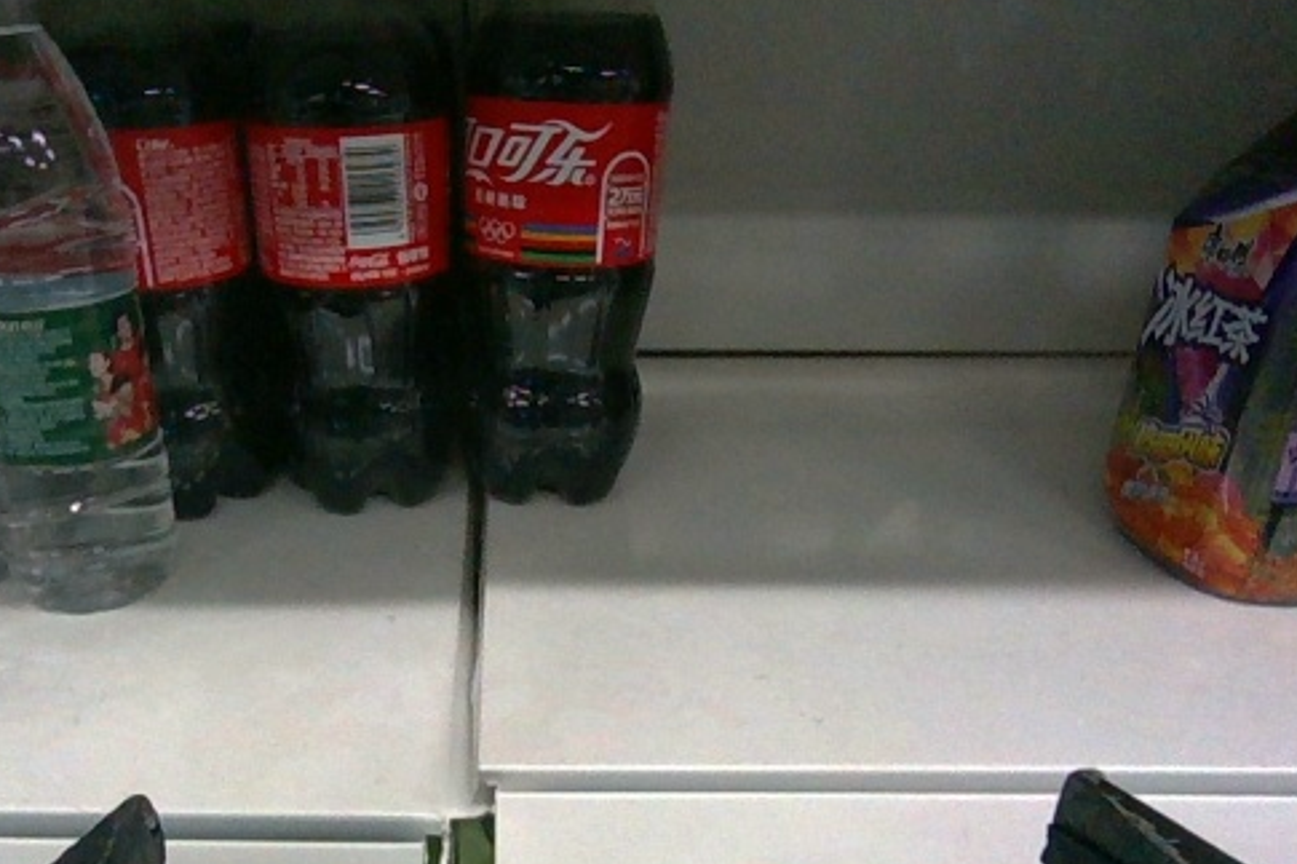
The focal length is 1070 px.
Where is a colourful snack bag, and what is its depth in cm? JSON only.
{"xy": [1228, 397], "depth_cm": 36.8}
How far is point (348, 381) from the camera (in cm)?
43.4
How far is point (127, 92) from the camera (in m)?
0.375
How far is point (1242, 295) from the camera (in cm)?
36.1
